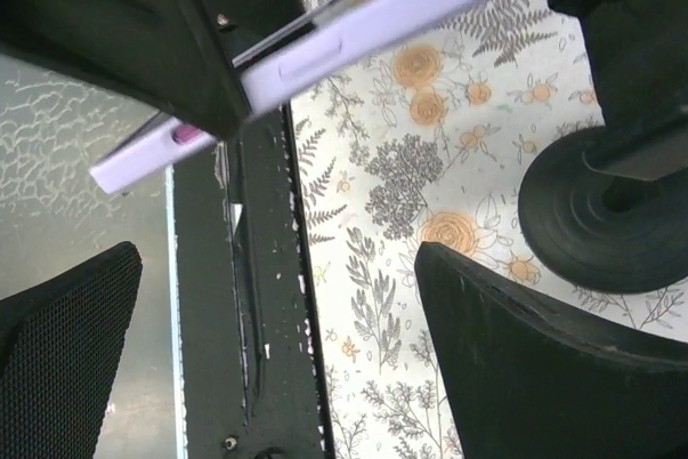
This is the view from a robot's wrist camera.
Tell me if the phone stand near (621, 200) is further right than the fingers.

yes

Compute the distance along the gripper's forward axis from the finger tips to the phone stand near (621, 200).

4.3 in

